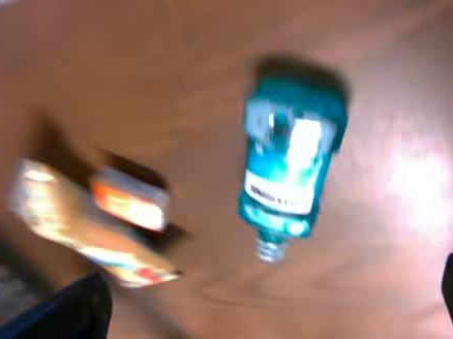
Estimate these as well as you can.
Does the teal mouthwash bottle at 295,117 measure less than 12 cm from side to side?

Yes.

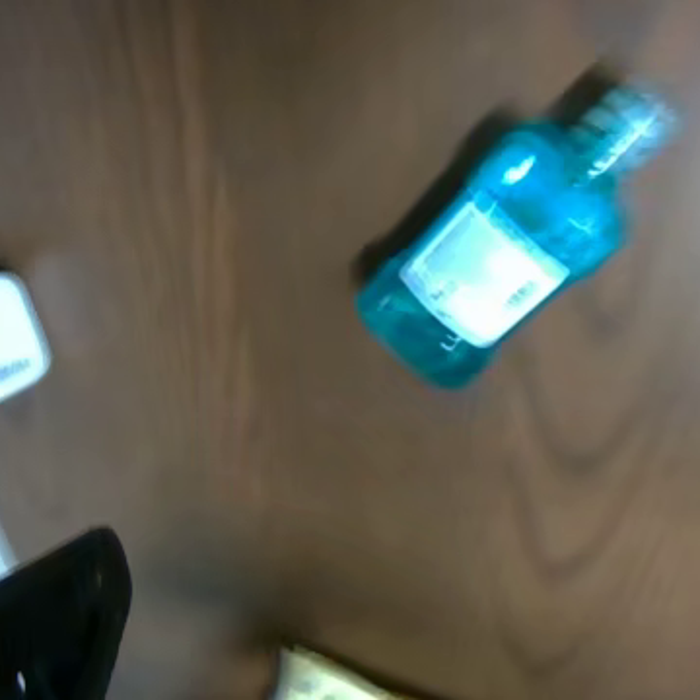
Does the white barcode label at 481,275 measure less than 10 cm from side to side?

Yes.

